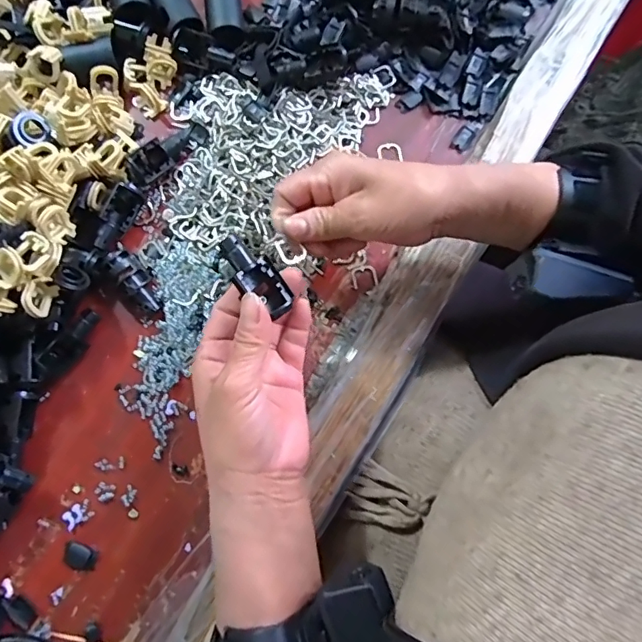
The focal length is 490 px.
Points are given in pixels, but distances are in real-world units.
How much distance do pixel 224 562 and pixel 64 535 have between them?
15.5cm

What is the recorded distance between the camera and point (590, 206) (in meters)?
0.30

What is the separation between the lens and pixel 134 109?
0.37 meters

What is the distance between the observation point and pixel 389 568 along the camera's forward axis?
0.32 m

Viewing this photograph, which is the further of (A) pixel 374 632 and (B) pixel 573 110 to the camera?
(B) pixel 573 110

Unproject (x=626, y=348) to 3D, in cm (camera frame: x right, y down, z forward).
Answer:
(11.4, 0.9, 20.7)

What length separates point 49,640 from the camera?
0.32 meters

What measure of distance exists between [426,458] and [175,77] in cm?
34.5

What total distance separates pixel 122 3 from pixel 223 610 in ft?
1.37

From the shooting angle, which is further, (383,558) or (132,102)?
(132,102)

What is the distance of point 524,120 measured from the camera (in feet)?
1.30

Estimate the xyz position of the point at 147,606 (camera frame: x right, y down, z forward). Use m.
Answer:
(-0.119, 0.190, 0.334)

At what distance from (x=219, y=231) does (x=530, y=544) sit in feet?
0.88

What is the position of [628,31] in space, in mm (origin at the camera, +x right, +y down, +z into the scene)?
(453, -437, 766)

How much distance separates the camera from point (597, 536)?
0.595 ft

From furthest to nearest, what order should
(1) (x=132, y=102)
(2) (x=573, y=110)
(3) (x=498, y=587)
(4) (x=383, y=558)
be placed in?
(2) (x=573, y=110)
(1) (x=132, y=102)
(4) (x=383, y=558)
(3) (x=498, y=587)

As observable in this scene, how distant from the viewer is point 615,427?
0.19 m

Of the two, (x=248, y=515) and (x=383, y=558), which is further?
(x=383, y=558)

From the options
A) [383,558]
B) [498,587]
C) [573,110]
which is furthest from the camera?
[573,110]

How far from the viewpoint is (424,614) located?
0.666ft

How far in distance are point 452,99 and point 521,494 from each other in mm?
320

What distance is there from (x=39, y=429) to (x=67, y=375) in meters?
0.04

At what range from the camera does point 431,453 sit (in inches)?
12.73
